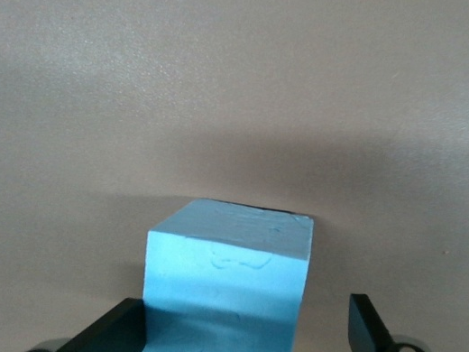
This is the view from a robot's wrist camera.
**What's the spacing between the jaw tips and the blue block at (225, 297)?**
It measures 3.5 centimetres.

